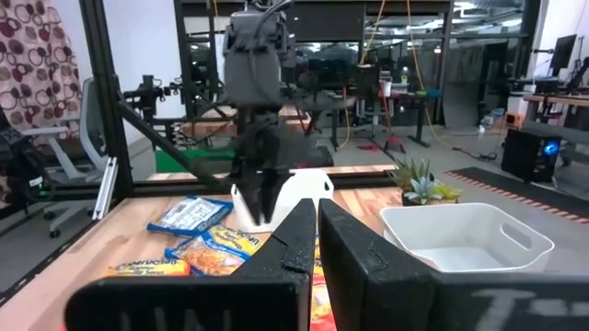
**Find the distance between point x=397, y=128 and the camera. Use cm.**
About 466.4 centimetres

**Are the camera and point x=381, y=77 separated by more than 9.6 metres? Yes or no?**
No

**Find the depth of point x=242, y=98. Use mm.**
About 305 millimetres

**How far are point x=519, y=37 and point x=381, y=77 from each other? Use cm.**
About 209.1 centimetres

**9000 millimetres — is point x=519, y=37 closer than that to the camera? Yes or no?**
Yes

